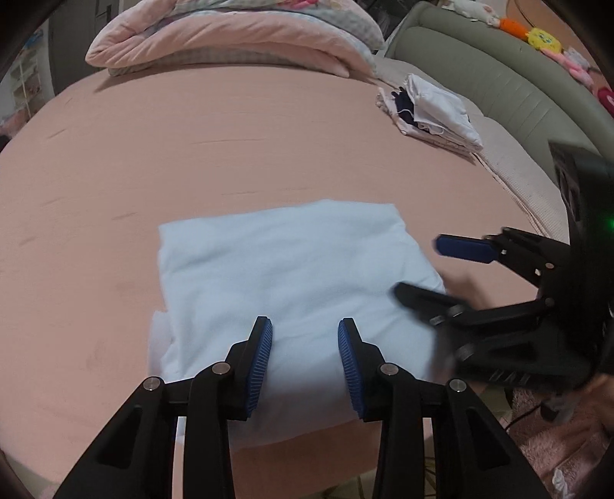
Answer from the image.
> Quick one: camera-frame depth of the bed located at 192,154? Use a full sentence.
The range from the camera to the bed located at 192,154 is 0.260 meters.
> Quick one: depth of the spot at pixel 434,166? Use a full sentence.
The range from the camera to the spot at pixel 434,166 is 0.377 meters.
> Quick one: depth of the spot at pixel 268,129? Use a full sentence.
The range from the camera to the spot at pixel 268,129 is 0.317 meters.
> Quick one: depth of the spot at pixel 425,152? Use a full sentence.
The range from the camera to the spot at pixel 425,152 is 0.401 meters.
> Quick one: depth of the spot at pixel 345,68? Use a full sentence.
The range from the camera to the spot at pixel 345,68 is 0.586 meters.
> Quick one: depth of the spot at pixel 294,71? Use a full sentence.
The range from the camera to the spot at pixel 294,71 is 0.532 meters.
